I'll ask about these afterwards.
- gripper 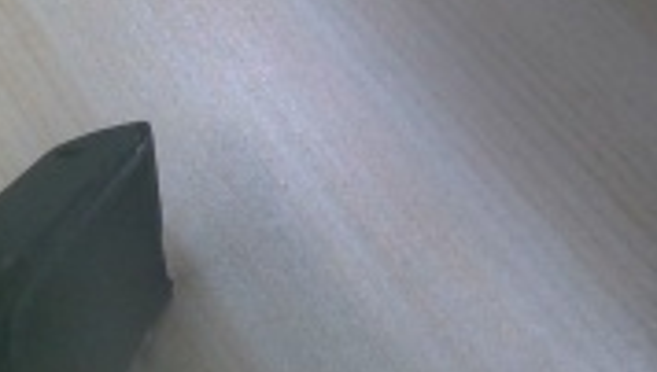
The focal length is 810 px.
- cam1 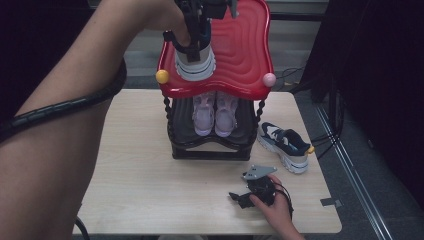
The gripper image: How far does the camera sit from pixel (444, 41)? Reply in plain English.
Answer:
The distance between the lens and pixel (444, 41) is 11.7cm.
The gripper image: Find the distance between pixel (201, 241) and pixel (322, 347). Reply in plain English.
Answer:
The distance from pixel (201, 241) to pixel (322, 347) is 2.2cm.
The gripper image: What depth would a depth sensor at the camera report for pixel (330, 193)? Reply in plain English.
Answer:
The distance from the camera to pixel (330, 193) is 10.9cm.
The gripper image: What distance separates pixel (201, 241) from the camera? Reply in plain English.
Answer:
The camera sees pixel (201, 241) at a depth of 10.9cm.
